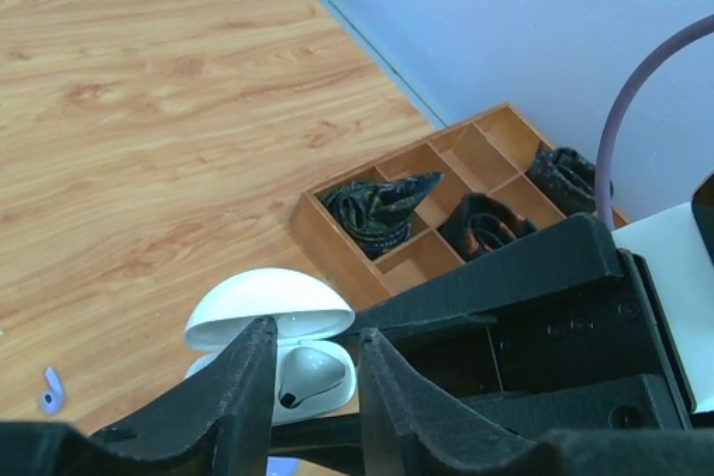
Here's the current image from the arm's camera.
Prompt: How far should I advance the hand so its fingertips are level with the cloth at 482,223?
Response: 28.9 cm along the approach axis.

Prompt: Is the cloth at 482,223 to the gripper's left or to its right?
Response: It's right for the cloth at 482,223.

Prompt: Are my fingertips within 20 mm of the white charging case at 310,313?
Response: Yes

